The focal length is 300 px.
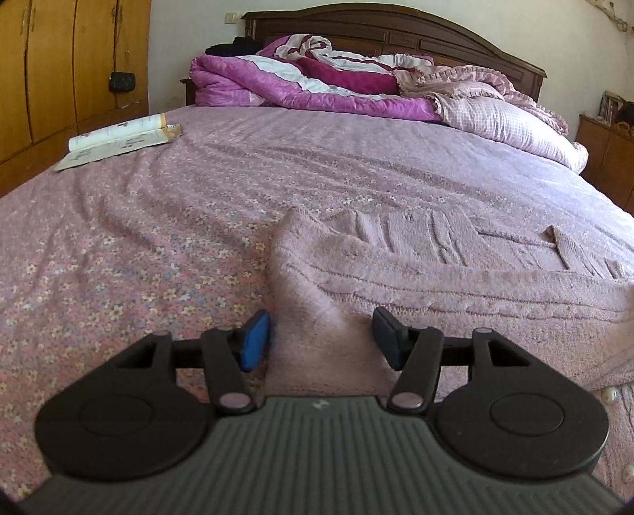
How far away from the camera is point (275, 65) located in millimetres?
1116

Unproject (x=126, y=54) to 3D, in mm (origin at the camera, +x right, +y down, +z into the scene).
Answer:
(-1480, -1439, 1506)

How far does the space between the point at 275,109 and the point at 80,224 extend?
83.3 cm

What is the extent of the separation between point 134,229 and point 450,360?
0.269 metres

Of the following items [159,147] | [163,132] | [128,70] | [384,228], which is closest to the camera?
[384,228]

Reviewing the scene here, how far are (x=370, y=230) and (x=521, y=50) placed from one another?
2235mm

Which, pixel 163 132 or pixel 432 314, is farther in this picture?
pixel 163 132

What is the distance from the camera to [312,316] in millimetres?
150

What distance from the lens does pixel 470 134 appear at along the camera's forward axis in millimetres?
926

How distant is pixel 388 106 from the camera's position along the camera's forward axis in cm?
94.0

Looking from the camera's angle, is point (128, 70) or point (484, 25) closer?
point (484, 25)

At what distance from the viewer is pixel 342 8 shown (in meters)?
1.455

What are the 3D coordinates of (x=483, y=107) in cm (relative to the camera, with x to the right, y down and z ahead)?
(61.8, -52.0, 91.6)

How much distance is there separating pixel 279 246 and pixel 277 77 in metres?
1.045

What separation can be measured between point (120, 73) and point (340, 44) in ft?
5.228

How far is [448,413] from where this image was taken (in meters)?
0.052

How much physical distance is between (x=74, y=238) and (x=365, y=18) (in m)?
1.993

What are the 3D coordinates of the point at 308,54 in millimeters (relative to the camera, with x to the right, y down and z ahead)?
(-67, -1009, 1332)

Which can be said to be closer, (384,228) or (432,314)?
(432,314)

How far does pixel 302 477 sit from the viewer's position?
0.126 ft

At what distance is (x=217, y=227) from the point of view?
9.82 inches

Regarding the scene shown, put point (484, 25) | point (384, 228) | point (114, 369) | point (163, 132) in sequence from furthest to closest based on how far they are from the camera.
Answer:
point (484, 25)
point (163, 132)
point (384, 228)
point (114, 369)

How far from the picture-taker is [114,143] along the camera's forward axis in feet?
1.678
